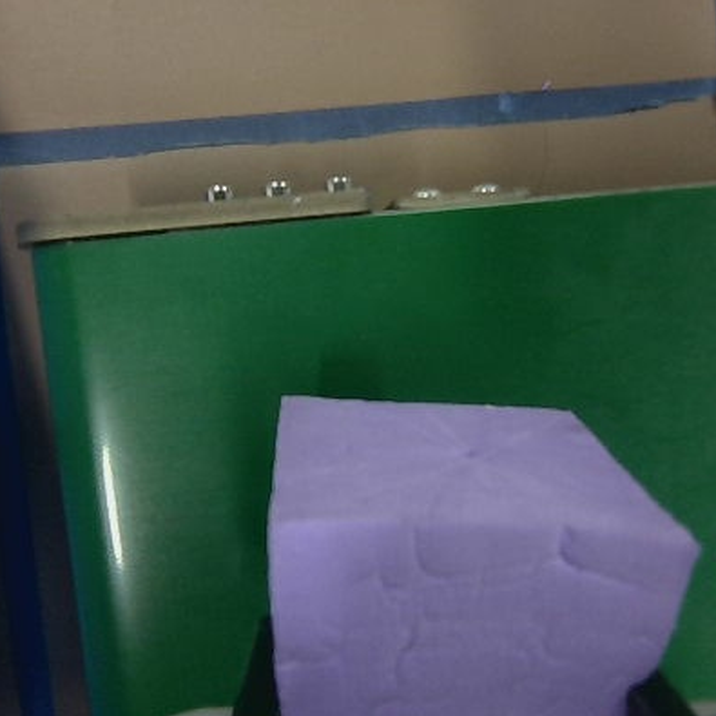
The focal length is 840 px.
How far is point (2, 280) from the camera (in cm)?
25.8
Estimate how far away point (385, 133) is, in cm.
26.7
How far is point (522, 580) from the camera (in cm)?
12.7
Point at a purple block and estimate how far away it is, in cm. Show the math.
Pixel: (479, 580)
Edge pixels: (272, 595), (682, 595)
Apparent size = 682 - 272 = 410 px
Physical size ≈ 6.2 cm
Depth = focal length · physical size / apparent size = 840 · 6.2 / 410 = 12.7 cm
